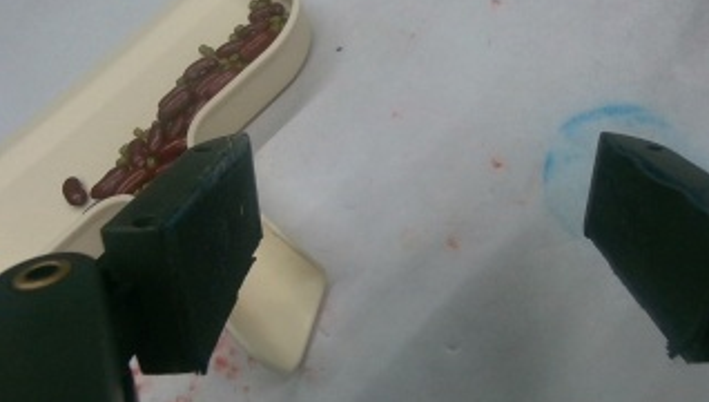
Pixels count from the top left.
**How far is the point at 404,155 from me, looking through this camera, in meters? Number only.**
0.161

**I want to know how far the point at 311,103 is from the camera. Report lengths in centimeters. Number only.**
18.6

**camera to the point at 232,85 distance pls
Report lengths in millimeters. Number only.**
175

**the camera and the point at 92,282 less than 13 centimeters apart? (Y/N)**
Y.

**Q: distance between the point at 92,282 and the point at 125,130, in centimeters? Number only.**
15.7

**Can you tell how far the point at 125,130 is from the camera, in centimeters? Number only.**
21.3

